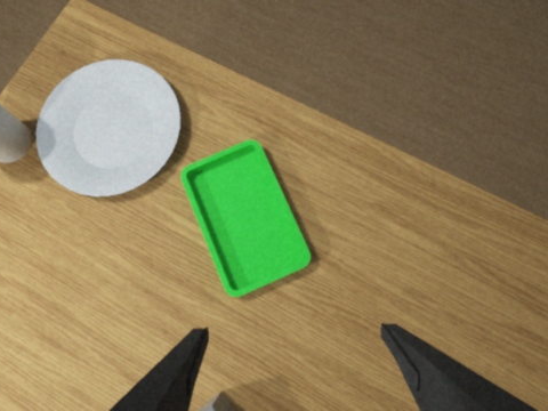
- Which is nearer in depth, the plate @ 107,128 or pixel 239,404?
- pixel 239,404
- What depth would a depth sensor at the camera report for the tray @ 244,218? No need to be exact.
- 18 inches
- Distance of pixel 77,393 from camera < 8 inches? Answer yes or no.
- no
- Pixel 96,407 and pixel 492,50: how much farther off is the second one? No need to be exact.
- 34 inches
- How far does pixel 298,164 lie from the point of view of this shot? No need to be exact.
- 18 inches
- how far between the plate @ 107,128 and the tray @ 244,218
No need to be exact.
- 9 inches
